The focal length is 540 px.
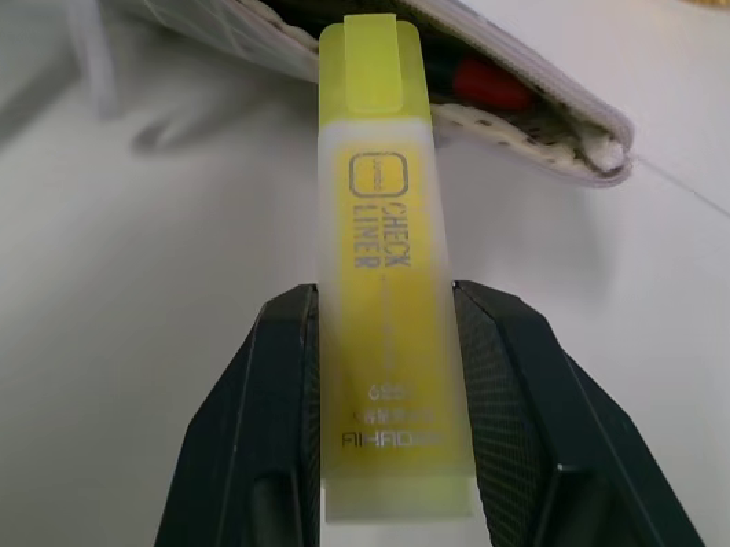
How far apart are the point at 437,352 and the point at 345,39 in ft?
0.248

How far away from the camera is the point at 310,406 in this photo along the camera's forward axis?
6.9 centimetres

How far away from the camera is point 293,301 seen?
0.085 meters

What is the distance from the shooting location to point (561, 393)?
0.217 ft

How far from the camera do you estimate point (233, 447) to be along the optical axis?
6.1 centimetres

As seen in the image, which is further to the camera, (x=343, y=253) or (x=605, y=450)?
(x=343, y=253)

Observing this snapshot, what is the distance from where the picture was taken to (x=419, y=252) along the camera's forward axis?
97 millimetres

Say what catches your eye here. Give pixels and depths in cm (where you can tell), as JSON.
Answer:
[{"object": "highlighter", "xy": [388, 327], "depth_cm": 8.9}, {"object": "marker", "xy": [491, 85]}]

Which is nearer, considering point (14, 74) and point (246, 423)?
point (246, 423)

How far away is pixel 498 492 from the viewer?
0.073 meters

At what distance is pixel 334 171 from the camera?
105mm

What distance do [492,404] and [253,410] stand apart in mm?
32

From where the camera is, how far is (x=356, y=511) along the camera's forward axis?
0.267 feet

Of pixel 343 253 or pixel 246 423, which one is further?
pixel 343 253

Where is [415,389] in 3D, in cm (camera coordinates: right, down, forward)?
(0.8, 1.8, 8.5)

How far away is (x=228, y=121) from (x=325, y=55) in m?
0.102

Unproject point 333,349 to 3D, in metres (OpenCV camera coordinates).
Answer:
(-0.005, 0.012, 0.087)

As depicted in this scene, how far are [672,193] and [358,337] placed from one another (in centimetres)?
22.8
